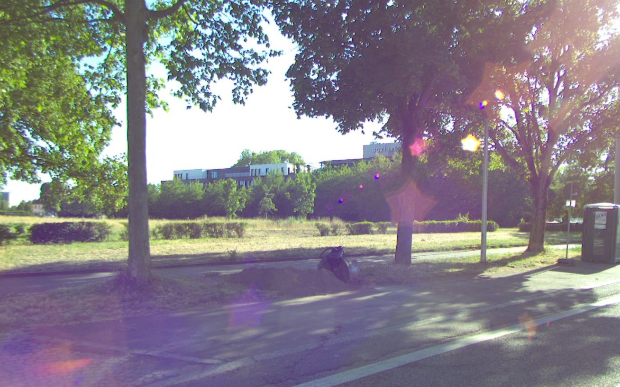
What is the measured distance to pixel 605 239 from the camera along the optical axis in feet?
61.8

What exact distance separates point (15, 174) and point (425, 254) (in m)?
17.9

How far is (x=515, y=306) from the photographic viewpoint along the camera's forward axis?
867 cm

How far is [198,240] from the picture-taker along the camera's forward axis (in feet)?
60.6

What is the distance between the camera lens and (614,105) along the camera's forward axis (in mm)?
19837

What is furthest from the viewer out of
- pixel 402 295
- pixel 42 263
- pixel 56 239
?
pixel 56 239

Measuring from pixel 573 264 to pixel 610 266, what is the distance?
1176 millimetres

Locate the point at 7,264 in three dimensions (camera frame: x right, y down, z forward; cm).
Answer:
(-701, 159, 1064)

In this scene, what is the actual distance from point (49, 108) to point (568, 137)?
20.3 metres

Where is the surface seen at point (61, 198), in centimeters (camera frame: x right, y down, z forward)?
(-1126, 21, 2100)

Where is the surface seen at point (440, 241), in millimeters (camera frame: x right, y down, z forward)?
(6154, 2206, 22358)

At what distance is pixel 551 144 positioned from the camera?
737 inches

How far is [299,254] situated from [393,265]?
3.64 metres

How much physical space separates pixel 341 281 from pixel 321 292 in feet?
3.40

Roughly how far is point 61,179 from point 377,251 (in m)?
14.2

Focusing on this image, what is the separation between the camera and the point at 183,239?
1845cm

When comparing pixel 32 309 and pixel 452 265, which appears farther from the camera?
pixel 452 265

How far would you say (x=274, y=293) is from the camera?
350 inches

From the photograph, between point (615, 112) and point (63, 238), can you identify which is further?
point (615, 112)

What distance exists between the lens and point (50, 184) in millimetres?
20750

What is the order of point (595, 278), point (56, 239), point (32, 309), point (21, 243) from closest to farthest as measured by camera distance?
point (32, 309)
point (595, 278)
point (21, 243)
point (56, 239)

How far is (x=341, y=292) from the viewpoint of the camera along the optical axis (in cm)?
946

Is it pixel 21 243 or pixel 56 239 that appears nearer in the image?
pixel 21 243
